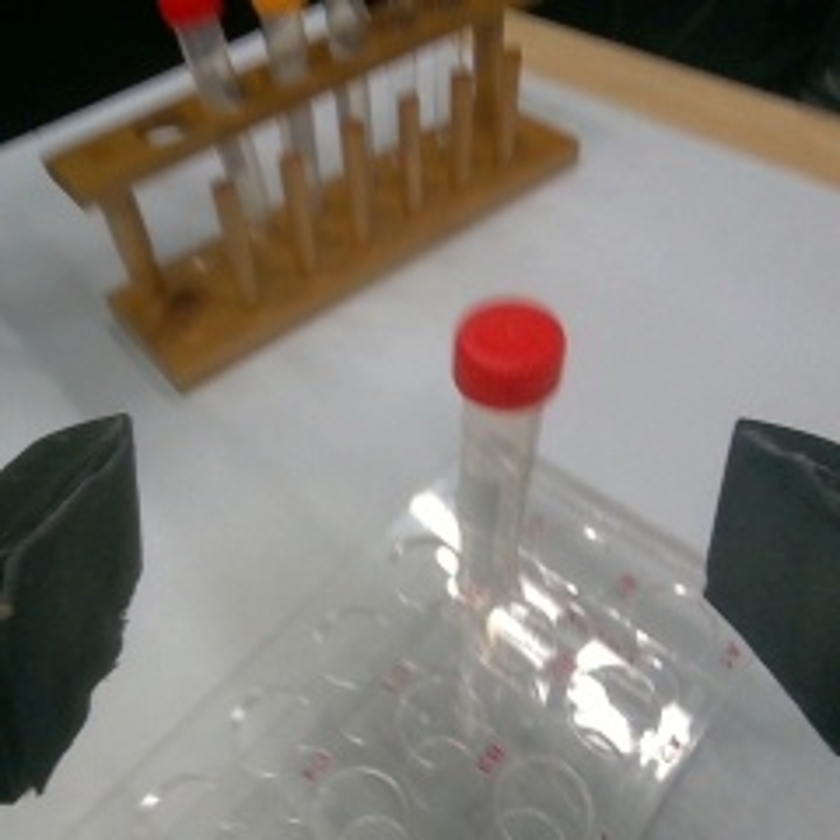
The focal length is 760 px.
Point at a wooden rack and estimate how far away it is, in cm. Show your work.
Position in the image: (208, 302)
Endpoints: (127, 267), (520, 61)
Apparent size = √((520 − 127)² + (267 − 61)²) = 444 px
Actual size ≈ 19.4 cm
Distance = focal length × actual size / apparent size = 760 × 19.4 / 444 = 33.2 cm
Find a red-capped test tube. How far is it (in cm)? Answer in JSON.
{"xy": [512, 341], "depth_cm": 14.0}
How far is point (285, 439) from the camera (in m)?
0.296
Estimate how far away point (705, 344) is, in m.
0.305
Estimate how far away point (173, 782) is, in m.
0.150
